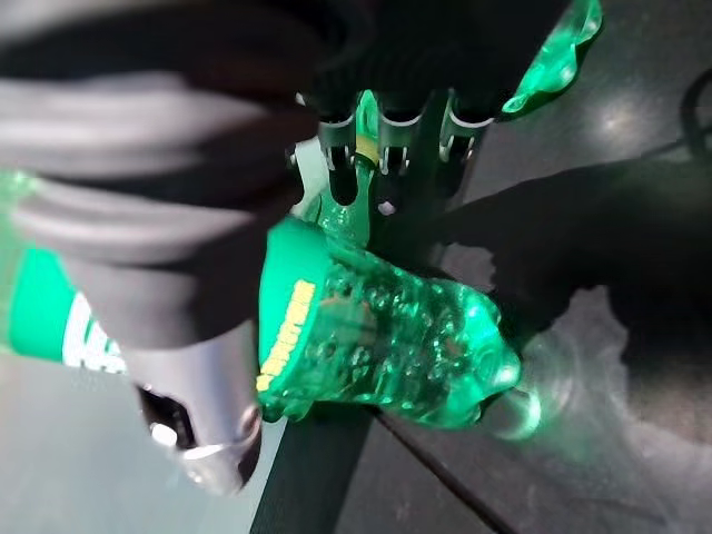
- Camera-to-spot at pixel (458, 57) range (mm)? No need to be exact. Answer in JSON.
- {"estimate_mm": 77}
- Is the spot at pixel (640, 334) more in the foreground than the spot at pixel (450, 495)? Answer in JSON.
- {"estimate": true}
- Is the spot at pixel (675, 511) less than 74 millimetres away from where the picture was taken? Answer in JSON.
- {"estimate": false}
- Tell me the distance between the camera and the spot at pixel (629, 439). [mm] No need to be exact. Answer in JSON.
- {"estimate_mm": 126}
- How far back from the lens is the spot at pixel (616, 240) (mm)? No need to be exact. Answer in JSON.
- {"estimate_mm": 149}
